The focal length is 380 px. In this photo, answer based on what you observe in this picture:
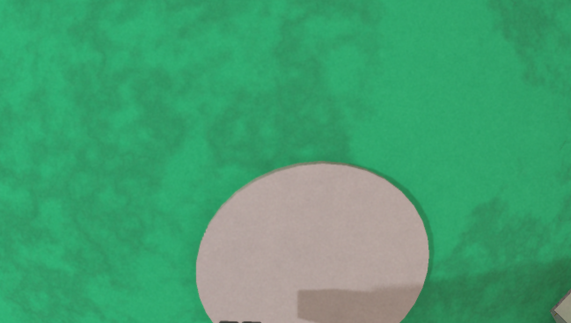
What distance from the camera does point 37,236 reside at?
146 millimetres

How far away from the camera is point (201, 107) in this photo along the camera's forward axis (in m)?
0.137

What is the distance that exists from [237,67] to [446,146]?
0.296 feet

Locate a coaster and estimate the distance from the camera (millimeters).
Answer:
[314,260], 152 millimeters

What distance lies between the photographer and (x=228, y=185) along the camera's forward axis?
0.478 feet

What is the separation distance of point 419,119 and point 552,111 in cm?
7.3

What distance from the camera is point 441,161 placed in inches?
5.89

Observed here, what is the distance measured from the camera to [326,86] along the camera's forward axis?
0.454 feet

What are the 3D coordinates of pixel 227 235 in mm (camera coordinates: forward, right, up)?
(147, -23, -29)

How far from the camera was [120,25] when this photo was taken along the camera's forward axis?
126 mm

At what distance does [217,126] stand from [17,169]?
9.4 cm

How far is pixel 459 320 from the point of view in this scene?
17.4 centimetres

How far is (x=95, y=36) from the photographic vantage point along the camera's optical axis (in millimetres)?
127

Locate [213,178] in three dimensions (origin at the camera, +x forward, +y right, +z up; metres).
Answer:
(0.144, -0.028, -0.006)
